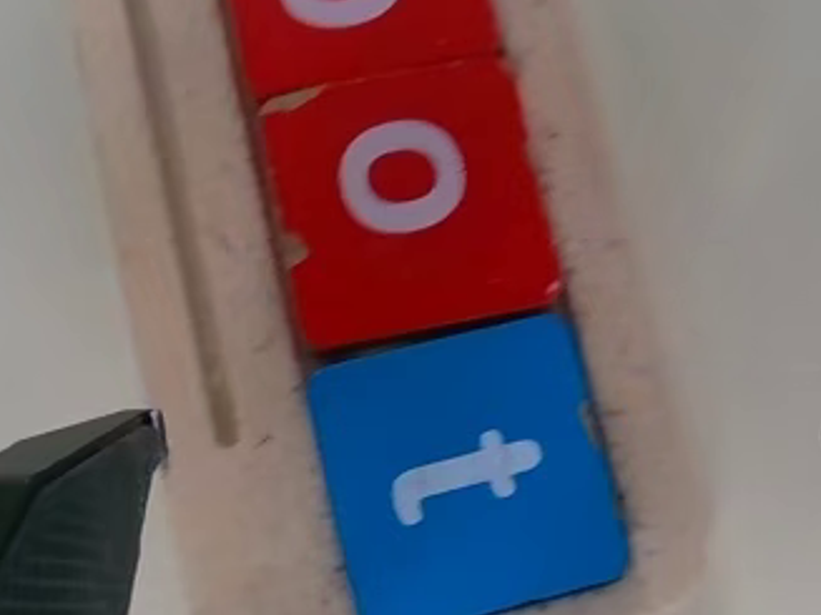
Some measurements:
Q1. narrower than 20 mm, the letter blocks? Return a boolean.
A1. false

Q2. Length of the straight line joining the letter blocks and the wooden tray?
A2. Straight line: 33 mm.

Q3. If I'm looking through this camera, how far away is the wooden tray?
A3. Roughly 124 mm from the viewpoint.

